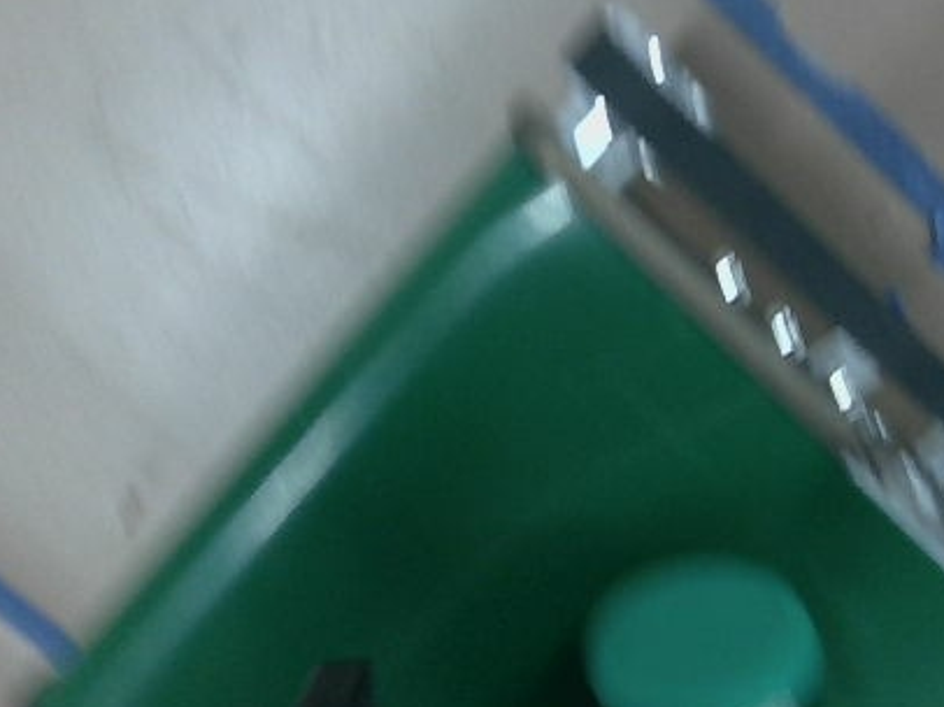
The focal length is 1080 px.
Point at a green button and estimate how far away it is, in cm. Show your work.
Pixel: (703, 640)
Edges: (588, 676), (805, 612)
Apparent size = √((805 − 588)² + (676 − 612)²) = 226 px
Actual size ≈ 4.4 cm
Distance = focal length × actual size ÷ apparent size = 1080 × 4.4 ÷ 226 = 21.0 cm
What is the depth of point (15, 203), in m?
0.271
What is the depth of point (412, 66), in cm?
26.1
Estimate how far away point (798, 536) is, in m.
0.209
